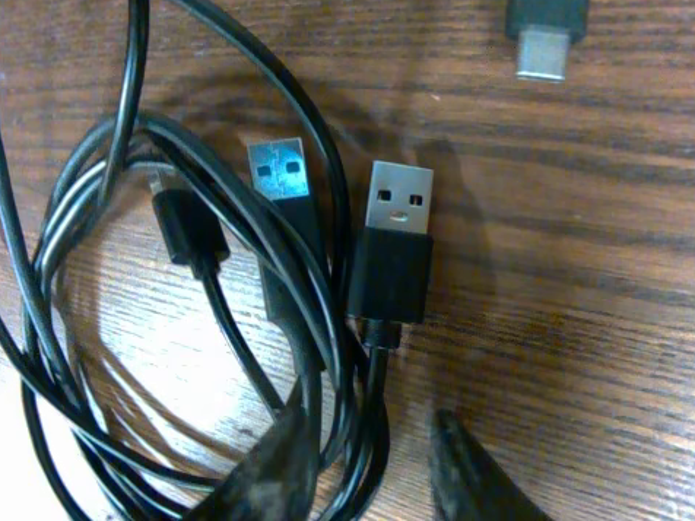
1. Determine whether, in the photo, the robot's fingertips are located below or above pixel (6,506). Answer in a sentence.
The robot's fingertips appear above pixel (6,506) in the photo.
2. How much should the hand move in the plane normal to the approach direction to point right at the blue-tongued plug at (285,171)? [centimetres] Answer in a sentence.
The alignment correction needed for the blue-tongued plug at (285,171) in gripper coordinates is 1.8 centimetres to the left and 4.7 centimetres up.
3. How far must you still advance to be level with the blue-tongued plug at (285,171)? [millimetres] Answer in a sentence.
Measured along the approach axis, the fingertips are short of the blue-tongued plug at (285,171) by 22 millimetres.
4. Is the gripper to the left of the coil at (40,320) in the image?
no
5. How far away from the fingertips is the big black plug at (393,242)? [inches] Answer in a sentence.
Right now, the big black plug at (393,242) is 1.5 inches from the gripper tips.
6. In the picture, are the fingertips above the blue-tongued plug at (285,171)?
No.
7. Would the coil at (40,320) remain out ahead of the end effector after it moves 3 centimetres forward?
yes
